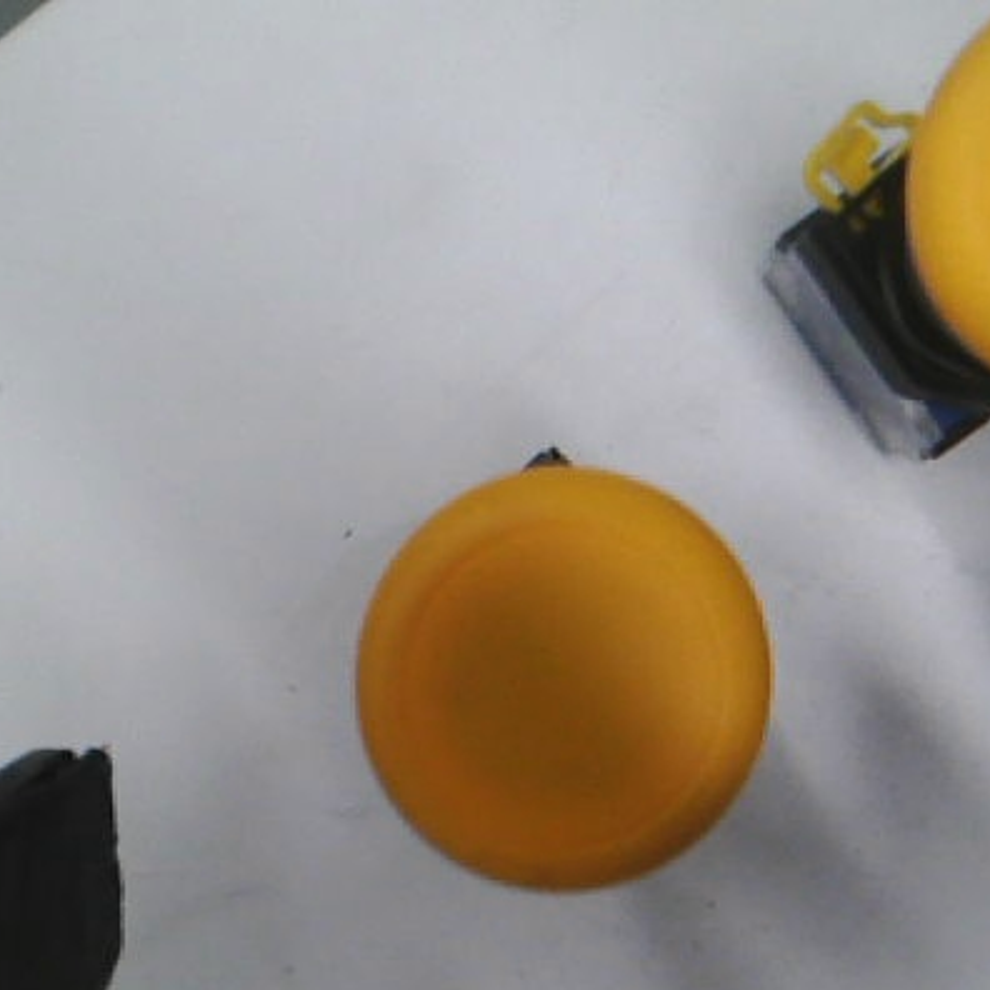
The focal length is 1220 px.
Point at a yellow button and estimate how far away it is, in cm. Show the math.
Location: (563, 686)
Edges: (563, 468), (563, 886)
Size in the image = 886 - 468 = 418 px
Real size ≈ 3.8 cm
Depth = focal length × real size / size in the image = 1220 × 3.8 / 418 = 11.1 cm
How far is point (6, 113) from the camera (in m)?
0.183
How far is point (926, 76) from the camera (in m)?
0.183
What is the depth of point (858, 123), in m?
0.149
